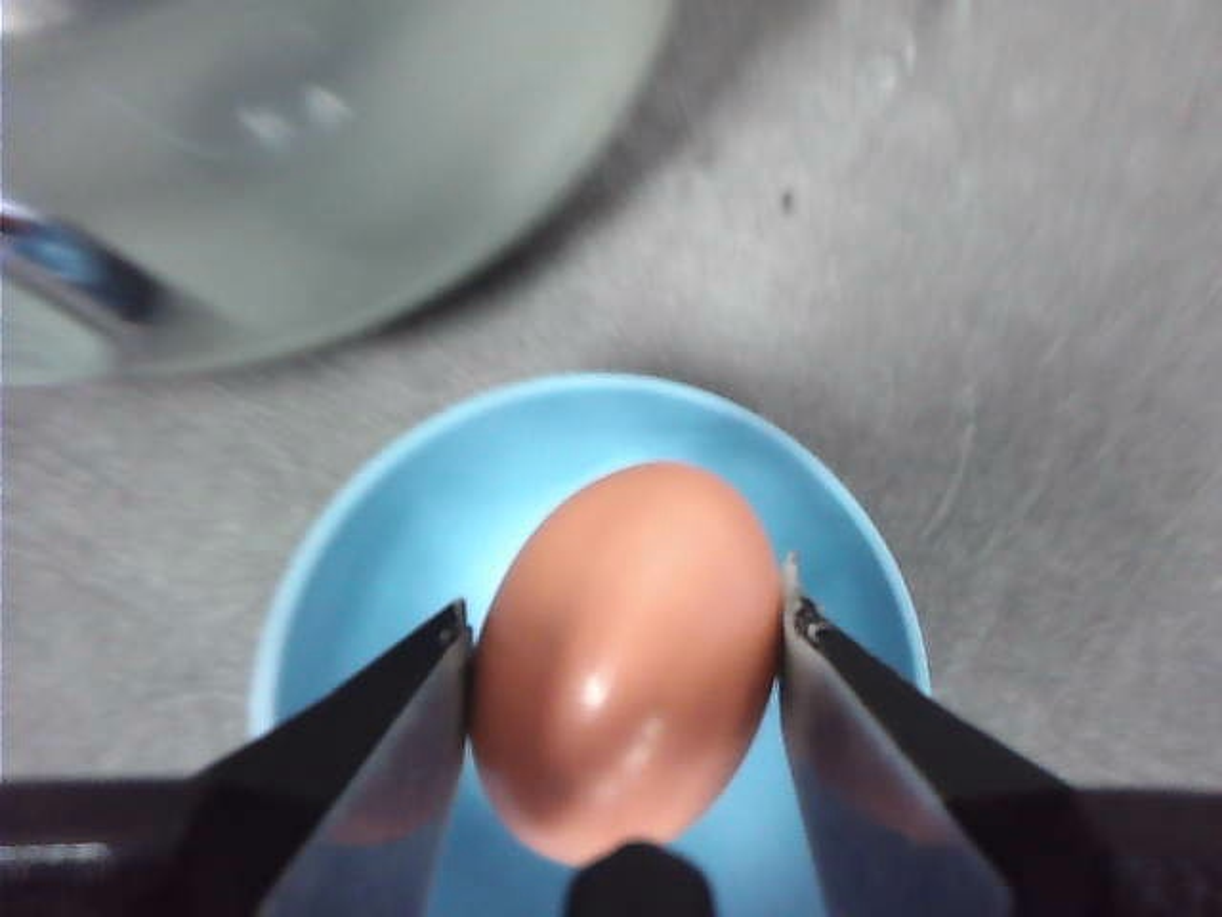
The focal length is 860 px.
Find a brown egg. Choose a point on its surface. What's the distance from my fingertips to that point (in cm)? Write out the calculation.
Where the fingertips would meet: pixel (626, 622), depth: about 13.4 cm
Brown egg: pixel (625, 658), depth: about 11.1 cm
Forward = object depth - fingertip depth = 11.1 - 13.4 = -2.3 cm
Right of the fingertips: about 0.0 cm
Down from the fingertips: about 0.0 cm
Straight-line distance = sqrt(forward^2 + right^2 + down^2) = sqrt((-2.3)^2 + 0.0^2 + 0.0^2) = 2.3 cm
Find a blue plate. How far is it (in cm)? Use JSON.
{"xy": [426, 530], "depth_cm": 18.1}
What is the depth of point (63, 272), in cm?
13.3
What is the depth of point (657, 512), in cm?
12.3
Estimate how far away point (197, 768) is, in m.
0.08
